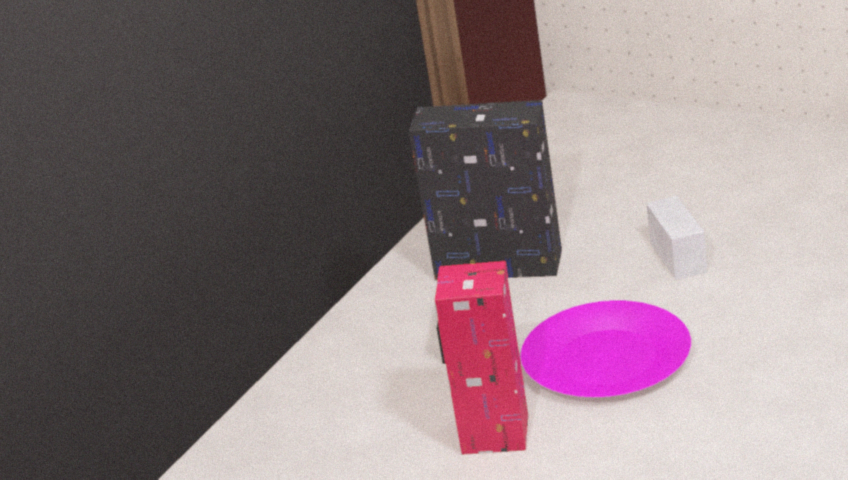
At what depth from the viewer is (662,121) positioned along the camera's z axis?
2655 millimetres

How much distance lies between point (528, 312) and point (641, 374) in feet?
0.68

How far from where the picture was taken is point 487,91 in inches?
190.28

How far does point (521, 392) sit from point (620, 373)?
149 millimetres

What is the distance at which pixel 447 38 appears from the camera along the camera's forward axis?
141.31 inches

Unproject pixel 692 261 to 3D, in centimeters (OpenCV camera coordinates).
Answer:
(32.8, 2.6, 228.1)

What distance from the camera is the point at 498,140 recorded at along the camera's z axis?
225.2 cm

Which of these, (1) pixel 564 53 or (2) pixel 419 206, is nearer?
(1) pixel 564 53

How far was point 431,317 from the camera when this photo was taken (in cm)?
230.1

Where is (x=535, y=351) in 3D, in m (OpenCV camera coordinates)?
(0.130, 0.130, 2.178)

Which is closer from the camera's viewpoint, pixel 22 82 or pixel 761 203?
pixel 22 82

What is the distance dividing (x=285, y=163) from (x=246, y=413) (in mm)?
542

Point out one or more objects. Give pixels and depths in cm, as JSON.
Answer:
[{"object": "plate", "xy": [605, 348], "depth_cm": 217.9}]

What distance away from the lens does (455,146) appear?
226.6 cm

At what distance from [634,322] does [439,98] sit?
145.3cm

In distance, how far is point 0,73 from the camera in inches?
83.33

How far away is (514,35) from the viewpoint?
5.11 metres

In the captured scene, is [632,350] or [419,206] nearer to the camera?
[632,350]
